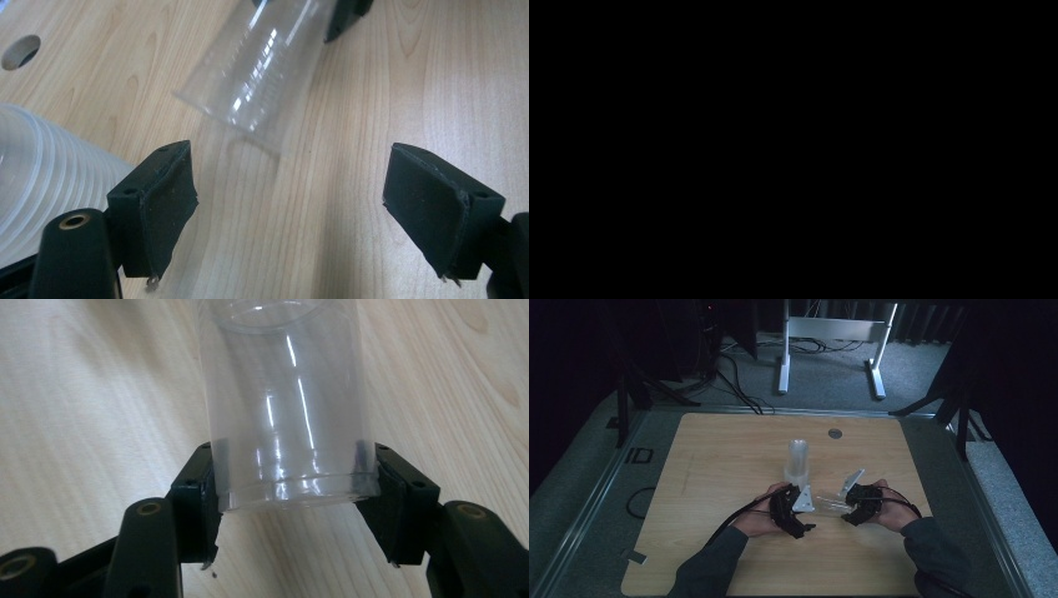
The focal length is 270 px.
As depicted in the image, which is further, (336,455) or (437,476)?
(437,476)

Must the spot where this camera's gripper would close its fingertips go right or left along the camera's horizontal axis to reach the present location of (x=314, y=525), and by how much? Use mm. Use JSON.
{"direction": "right", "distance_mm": 19}

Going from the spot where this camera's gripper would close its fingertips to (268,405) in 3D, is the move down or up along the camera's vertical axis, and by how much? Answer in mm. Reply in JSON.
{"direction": "up", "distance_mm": 18}

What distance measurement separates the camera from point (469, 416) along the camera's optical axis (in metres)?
0.16

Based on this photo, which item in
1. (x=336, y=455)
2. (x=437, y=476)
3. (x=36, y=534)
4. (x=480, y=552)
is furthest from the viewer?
(x=437, y=476)

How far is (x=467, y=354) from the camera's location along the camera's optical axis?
164 mm

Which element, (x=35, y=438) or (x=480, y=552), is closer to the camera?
(x=480, y=552)

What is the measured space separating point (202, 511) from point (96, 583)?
28 millimetres

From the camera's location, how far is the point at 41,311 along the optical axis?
0.14m

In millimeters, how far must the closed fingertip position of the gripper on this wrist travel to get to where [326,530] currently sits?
61

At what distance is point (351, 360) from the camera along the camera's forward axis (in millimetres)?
79

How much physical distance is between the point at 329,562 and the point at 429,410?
0.349 feet

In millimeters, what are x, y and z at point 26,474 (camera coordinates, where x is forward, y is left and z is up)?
(134, 118, -14)

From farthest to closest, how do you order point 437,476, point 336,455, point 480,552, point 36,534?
point 437,476
point 36,534
point 336,455
point 480,552

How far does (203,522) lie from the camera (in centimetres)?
7.3

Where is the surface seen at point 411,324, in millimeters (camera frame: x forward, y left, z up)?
(160, -87, 73)

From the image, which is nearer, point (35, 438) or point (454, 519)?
point (454, 519)

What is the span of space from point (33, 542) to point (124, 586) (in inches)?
5.09

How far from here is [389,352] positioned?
15.8 cm

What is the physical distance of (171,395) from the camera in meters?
0.14

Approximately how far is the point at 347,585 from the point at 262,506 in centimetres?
11.0

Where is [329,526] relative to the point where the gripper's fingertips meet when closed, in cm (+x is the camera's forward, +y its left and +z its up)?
(3.9, -2.8, -3.7)

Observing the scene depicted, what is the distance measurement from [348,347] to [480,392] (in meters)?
0.14

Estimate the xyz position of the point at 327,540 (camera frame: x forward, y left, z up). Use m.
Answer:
(0.151, -0.035, -0.051)

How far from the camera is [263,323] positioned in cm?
7.4

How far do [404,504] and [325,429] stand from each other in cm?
2.9

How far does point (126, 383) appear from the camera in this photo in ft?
0.46
